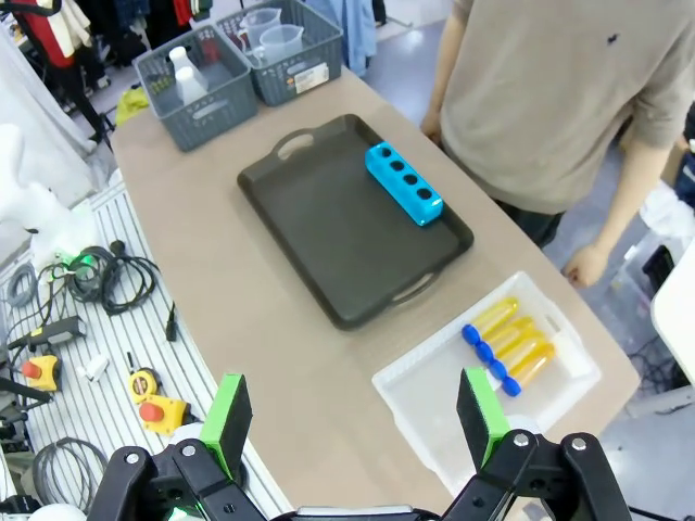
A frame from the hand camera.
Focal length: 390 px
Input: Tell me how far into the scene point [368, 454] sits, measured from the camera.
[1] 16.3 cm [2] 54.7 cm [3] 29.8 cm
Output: 2
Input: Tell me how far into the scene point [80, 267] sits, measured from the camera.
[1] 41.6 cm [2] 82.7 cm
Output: 2
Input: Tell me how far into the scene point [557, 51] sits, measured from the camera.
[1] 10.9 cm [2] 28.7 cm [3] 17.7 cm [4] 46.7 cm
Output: 4
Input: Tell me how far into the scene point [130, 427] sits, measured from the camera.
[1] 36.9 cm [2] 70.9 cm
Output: 2
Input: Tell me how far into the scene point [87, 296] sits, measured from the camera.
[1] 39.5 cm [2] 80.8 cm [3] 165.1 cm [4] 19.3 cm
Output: 2
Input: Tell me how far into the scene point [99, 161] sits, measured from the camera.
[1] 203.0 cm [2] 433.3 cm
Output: 1
